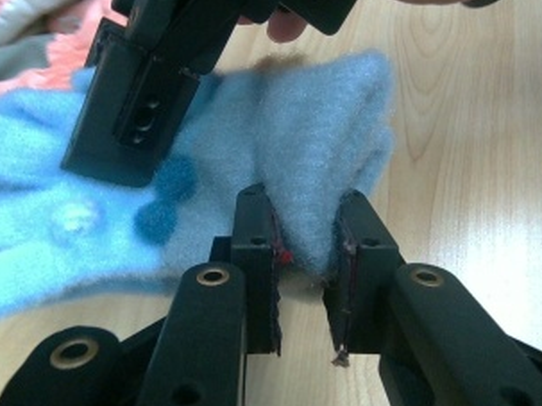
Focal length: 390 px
Please tell me the depth of the fuzzy light-blue knit glove at (126, 236) as seen from the camera. Measure in mm. Answer: 97 millimetres.
Find the depth of pixel (204, 224). Measure in mm. Answer: 99 millimetres.
Which of pixel (530, 321) and pixel (396, 333) is at the greater distance from the camera? Answer: Pixel (530, 321).
Q: distance between the fuzzy light-blue knit glove at (126, 236) and pixel (530, 321) in mm? Answer: 166 millimetres.
Find the depth of pixel (4, 299). Measure in mm. Answer: 94 millimetres.
What depth does the camera see pixel (321, 258) at in mm? Answer: 88 millimetres.
How far back from the lens is pixel (431, 228) in mm? Answer: 191 millimetres.
